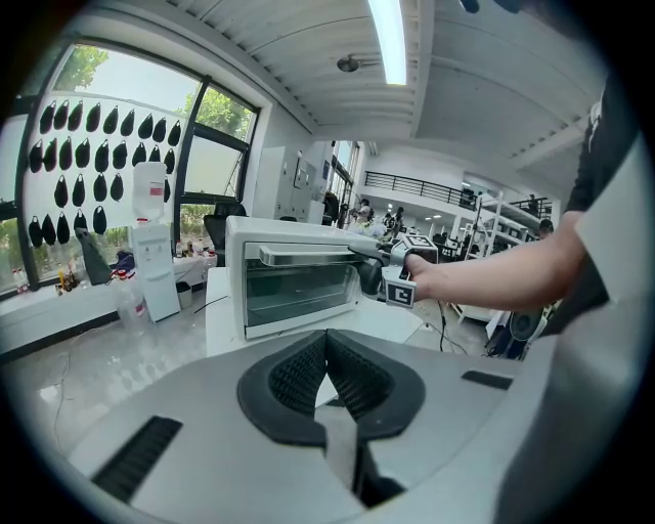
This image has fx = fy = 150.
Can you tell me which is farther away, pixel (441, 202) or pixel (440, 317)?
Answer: Pixel (441, 202)
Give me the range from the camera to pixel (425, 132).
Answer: 1.86 meters
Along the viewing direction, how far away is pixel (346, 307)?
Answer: 0.52 meters
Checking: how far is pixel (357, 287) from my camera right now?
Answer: 0.51 meters
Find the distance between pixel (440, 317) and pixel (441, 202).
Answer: 3.73 meters
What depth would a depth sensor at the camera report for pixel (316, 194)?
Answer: 3.57 meters
